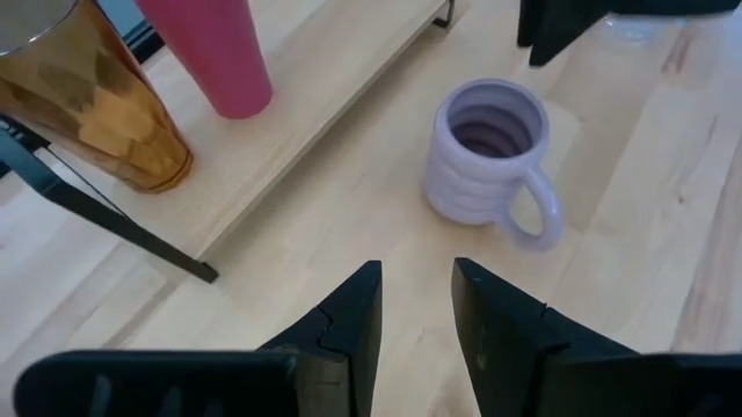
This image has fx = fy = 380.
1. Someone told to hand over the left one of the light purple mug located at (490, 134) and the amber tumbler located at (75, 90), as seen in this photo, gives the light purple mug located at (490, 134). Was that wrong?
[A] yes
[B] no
[A]
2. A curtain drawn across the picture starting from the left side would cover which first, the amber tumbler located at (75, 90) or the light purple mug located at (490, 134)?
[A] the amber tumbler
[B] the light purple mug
[A]
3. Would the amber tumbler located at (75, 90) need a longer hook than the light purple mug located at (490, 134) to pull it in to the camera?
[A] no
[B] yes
[A]
